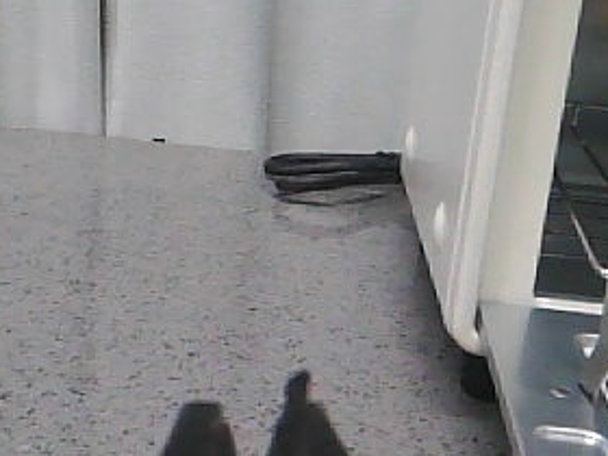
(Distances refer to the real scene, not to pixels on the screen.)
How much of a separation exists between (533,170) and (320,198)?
0.843 feet

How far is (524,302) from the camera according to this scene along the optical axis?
0.356 meters

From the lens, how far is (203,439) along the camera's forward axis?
10.1 cm

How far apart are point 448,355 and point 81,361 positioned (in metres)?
0.140

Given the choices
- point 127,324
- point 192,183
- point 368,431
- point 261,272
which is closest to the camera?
point 368,431

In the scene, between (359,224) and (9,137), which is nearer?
(359,224)

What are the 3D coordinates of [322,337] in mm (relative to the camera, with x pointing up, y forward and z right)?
(-43, 424, 7)

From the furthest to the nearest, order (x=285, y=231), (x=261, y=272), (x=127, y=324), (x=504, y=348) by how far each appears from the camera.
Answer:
(x=285, y=231) > (x=261, y=272) > (x=127, y=324) > (x=504, y=348)

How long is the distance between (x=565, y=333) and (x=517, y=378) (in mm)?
37

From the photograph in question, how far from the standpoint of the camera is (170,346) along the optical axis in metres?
0.404

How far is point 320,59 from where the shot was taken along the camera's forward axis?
26.80 inches

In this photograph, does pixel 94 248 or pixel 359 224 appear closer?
pixel 94 248

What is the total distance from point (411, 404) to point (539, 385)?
71 millimetres

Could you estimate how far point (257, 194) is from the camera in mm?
588

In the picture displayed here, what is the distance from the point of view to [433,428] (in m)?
0.364

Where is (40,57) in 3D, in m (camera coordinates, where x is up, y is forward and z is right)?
(0.106, 0.657, -0.164)

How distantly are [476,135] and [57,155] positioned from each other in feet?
1.146

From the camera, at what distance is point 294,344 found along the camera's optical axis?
0.415 m

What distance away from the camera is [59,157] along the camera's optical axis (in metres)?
0.622

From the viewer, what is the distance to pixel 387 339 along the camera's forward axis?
42.7cm

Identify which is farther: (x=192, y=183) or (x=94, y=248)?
(x=192, y=183)

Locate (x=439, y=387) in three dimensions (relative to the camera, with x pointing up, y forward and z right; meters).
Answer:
(-0.057, 0.391, 0.049)

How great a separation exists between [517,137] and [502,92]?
0.052ft
